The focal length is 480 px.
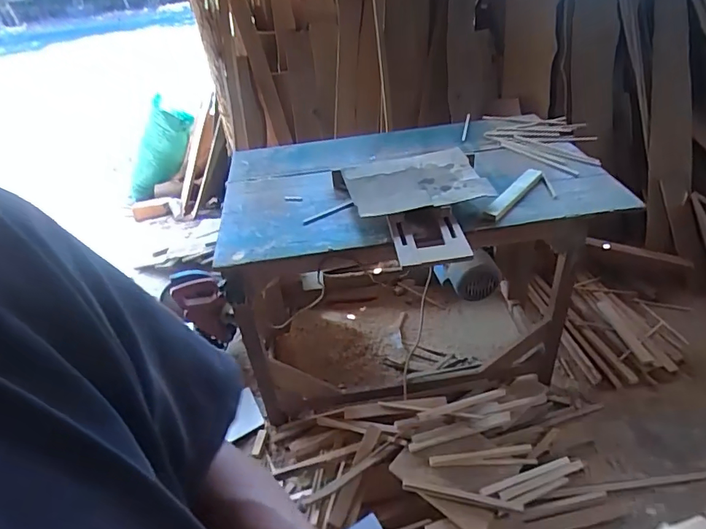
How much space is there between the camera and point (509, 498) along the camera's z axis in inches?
54.68

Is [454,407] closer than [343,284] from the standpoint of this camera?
Yes

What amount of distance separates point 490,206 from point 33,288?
4.028 ft

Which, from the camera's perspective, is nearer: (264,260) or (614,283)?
(264,260)

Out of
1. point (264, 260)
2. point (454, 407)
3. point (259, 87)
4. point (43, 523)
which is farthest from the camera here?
point (259, 87)

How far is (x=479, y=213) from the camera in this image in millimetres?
1319

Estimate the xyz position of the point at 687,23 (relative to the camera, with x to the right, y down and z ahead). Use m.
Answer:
(1.434, -1.035, 2.054)

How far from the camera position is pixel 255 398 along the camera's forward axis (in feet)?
6.02

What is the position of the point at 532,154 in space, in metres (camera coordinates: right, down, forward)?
(0.604, -0.369, 1.614)

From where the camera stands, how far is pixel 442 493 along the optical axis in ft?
4.55

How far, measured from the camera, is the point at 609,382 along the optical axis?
5.676 feet

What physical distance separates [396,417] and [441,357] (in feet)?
1.34

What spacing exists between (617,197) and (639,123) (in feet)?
3.49

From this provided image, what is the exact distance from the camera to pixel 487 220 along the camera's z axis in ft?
4.28

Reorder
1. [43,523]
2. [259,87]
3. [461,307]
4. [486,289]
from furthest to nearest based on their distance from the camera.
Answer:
[259,87] > [461,307] > [486,289] > [43,523]

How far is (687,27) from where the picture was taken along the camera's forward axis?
2.01m

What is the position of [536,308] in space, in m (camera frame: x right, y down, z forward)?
(0.808, 0.193, 2.113)

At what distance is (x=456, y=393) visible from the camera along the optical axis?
1.64 m

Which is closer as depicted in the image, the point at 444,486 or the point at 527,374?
the point at 444,486

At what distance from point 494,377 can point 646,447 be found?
505 mm

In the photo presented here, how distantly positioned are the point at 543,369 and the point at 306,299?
0.88 m

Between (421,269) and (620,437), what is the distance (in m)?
0.93

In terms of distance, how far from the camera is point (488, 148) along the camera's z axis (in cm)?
165.2
